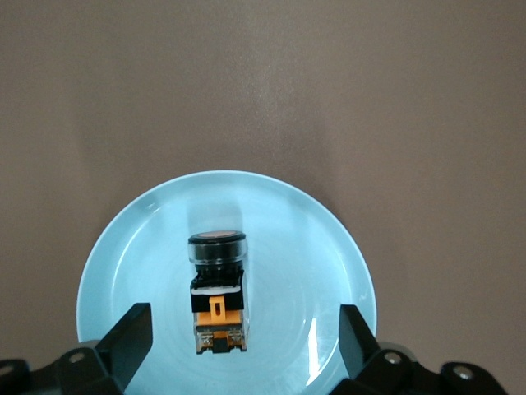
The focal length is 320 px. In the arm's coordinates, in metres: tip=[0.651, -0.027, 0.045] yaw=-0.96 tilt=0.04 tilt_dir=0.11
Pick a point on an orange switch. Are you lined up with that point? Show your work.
Orange switch: at (218, 293)
Spot straight below the gripper: (247, 308)
Offset right in the picture ≈ -0.016 m
Offset up in the picture ≈ 0.010 m
Picture right, in the arm's axes = (cos(yaw), sin(yaw)) = (cos(-0.96), sin(-0.96)) = (0.574, -0.819)
Picture up, in the arm's axes = (-sin(yaw), cos(yaw)) = (0.819, 0.574)
Move = offset right × picture right + offset up × picture up = -0.016 × (0.574, -0.819) + 0.010 × (0.819, 0.574) = (-0.001, 0.019) m
Target = tip + move = (0.651, -0.027) + (-0.001, 0.019) = (0.650, -0.008) m
Distance to move = √((-0.001)² + 0.019²) = 0.019 m
Lined up (within 0.02 m)? 0.019 < 0.02, so yes
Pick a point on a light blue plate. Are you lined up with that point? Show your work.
Light blue plate: at (312, 248)
Spot straight below the gripper: (247, 308)
Offset right in the picture ≈ 0.042 m
Offset up in the picture ≈ 0.029 m
Picture right, in the arm's axes = (cos(yaw), sin(yaw)) = (cos(-0.96), sin(-0.96)) = (0.574, -0.819)
Picture up, in the arm's axes = (-sin(yaw), cos(yaw)) = (0.819, 0.574)
Move = offset right × picture right + offset up × picture up = 0.042 × (0.574, -0.819) + 0.029 × (0.819, 0.574) = (0.048, -0.018) m
Target = tip + move = (0.651, -0.027) + (0.048, -0.018) = (0.699, -0.045) m
Distance to move = √(0.048² + (-0.018)²) = 0.051 m
Lined up (within 0.02 m)? 0.051 ≥ 0.02, so no
